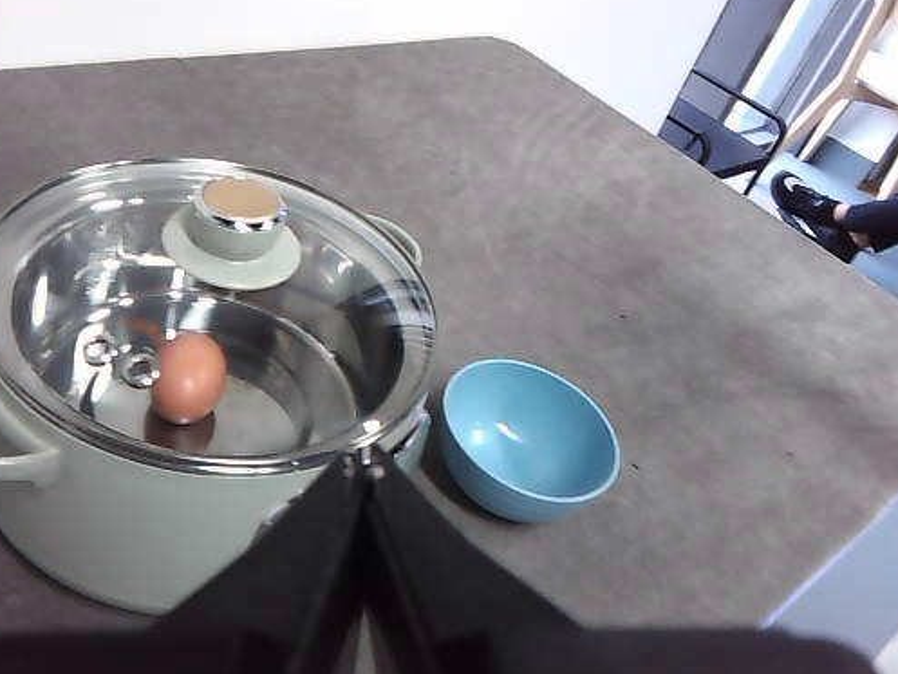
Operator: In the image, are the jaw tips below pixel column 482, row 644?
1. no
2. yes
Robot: 1
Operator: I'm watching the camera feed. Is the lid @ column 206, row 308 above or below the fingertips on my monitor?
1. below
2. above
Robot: 2
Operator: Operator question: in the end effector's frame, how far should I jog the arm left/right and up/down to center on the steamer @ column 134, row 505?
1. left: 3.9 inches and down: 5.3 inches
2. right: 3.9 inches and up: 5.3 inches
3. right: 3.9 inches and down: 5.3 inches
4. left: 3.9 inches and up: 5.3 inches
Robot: 1
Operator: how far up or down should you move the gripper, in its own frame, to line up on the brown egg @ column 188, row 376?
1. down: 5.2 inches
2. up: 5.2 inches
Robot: 1
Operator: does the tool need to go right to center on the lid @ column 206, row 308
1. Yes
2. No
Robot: 2
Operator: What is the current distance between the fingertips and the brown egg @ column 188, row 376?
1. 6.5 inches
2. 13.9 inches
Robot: 2
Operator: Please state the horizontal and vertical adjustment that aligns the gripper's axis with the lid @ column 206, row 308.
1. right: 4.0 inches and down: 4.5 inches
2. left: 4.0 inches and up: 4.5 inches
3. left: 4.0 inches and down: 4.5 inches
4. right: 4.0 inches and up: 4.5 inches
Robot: 3
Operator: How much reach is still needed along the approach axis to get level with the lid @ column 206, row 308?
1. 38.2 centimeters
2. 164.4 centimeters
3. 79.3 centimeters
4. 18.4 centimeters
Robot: 1
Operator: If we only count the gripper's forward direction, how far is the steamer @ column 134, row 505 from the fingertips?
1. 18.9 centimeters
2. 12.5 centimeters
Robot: 1
